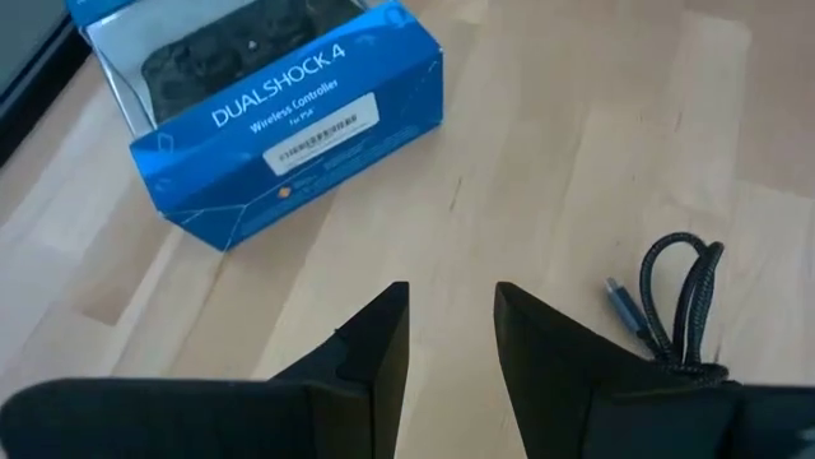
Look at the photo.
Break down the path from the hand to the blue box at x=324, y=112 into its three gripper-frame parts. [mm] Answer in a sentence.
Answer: My fingers reach the blue box once I move 56 millimetres left, 41 millimetres up and 127 millimetres forward.
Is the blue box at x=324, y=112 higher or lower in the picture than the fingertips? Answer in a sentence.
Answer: The blue box at x=324, y=112 is higher in the picture.
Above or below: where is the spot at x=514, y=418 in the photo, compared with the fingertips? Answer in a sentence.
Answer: In the photo, the spot at x=514, y=418 is below the fingertips.
